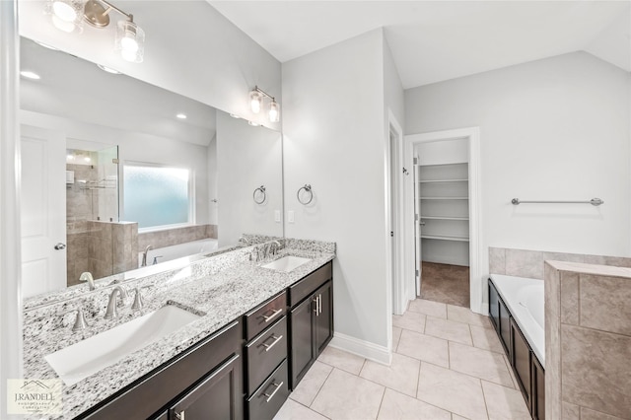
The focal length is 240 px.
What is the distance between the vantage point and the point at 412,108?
125 inches

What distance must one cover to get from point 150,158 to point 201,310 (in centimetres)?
97

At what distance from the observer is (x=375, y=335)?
2.08 metres

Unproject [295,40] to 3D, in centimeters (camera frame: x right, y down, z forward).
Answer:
(-18, -152, 218)

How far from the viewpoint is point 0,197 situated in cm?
37

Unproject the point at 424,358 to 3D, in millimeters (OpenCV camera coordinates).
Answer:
(939, 1279, 2090)

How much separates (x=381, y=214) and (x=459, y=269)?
3.33m

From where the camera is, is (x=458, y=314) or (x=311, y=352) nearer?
(x=311, y=352)

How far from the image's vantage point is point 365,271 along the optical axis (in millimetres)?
2115

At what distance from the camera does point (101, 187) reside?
1241mm

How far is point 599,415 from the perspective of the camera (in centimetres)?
89

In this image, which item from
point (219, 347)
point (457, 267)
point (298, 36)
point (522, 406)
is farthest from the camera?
point (457, 267)

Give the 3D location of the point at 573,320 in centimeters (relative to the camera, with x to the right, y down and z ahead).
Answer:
(97, 42, 91)

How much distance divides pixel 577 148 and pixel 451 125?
1.18 metres

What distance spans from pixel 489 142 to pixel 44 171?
365 centimetres

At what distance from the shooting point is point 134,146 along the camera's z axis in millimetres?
1397

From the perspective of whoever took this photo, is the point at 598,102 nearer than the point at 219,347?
No

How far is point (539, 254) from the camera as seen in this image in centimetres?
259

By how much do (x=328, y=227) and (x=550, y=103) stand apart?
2653mm

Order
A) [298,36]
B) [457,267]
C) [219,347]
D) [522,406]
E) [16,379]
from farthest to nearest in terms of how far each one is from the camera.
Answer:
[457,267], [298,36], [522,406], [219,347], [16,379]

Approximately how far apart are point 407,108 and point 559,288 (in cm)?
284

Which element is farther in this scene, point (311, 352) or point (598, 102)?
point (598, 102)

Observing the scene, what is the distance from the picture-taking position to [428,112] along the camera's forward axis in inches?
121
